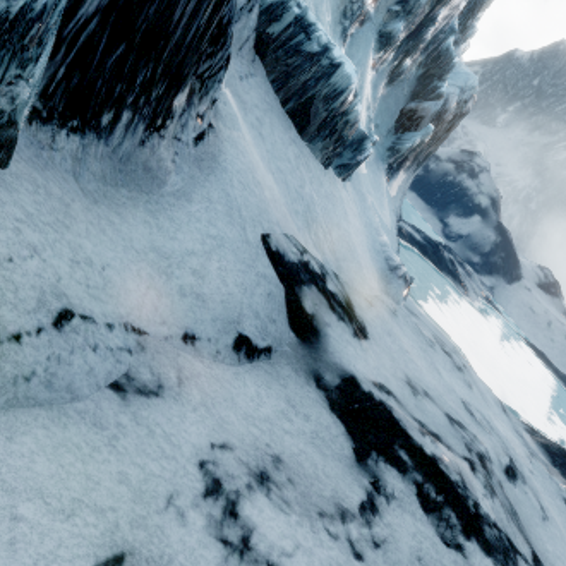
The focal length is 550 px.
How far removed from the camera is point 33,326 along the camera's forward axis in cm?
361

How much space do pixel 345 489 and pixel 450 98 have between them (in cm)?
1569

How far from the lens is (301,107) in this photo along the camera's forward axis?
10158 mm

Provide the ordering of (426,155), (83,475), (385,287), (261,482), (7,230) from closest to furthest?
(83,475) → (7,230) → (261,482) → (385,287) → (426,155)

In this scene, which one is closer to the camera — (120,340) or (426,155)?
(120,340)

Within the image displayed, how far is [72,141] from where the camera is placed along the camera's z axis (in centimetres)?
474

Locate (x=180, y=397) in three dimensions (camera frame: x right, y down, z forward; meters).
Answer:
(-0.86, 0.96, 4.55)

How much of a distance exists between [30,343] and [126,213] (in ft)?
6.81

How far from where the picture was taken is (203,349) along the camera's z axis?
5.29 m

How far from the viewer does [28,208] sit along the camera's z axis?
3.97m

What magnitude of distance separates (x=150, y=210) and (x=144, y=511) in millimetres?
3131

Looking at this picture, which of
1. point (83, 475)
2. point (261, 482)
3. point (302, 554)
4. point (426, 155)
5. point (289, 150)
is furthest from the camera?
point (426, 155)

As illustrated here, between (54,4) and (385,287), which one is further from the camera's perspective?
(385,287)

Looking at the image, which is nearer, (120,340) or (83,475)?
(83,475)

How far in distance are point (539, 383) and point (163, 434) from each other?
27.5 m

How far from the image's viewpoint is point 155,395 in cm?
432

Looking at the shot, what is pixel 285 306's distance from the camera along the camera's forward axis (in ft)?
23.0

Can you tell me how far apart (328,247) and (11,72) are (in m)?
6.98

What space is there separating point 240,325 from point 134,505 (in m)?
2.64

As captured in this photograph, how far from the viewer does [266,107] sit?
945 centimetres

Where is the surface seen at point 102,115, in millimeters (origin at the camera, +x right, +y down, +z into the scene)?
(-1643, -1507, 4969)

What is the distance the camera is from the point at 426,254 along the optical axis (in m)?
26.7

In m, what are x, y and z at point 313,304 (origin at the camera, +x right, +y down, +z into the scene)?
(0.40, 0.30, 7.48)
